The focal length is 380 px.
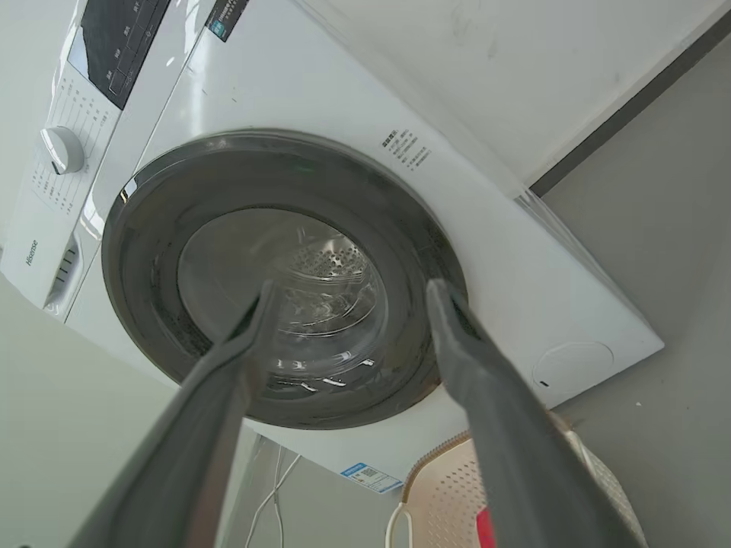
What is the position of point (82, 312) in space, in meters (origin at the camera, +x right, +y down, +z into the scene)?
(-0.444, 0.060, 0.564)

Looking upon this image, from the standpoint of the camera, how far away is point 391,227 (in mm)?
417

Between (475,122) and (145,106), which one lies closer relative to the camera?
(145,106)

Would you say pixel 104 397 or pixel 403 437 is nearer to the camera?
pixel 403 437

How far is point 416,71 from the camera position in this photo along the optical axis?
889mm

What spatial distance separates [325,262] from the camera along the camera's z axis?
55.4cm

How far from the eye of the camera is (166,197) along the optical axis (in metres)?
0.41

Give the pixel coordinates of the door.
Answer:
(312,266)

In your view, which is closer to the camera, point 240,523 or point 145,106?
point 145,106

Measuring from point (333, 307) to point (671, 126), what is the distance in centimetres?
81.3

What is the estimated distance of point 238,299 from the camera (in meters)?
0.58

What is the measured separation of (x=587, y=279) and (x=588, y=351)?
13.0 centimetres

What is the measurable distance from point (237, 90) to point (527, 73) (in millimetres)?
761

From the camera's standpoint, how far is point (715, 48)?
81.0 centimetres

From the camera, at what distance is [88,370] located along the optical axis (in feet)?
3.85

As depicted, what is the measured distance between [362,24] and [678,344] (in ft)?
2.81

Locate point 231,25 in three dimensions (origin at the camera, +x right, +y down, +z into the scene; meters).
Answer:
(-0.128, -0.237, 0.346)

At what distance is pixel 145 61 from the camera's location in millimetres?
369
